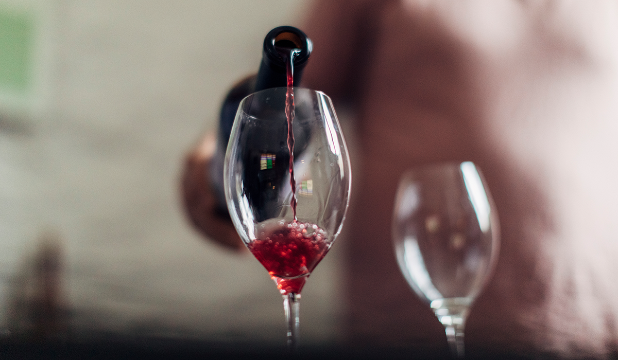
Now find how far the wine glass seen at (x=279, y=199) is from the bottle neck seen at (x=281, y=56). 0.098 m
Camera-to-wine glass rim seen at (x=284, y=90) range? 0.391 m
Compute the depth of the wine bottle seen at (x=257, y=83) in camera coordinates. 0.431 m
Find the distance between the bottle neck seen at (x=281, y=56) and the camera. 0.380 m
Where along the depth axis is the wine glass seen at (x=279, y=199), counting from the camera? 0.382 m
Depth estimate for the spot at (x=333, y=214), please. 0.396 m
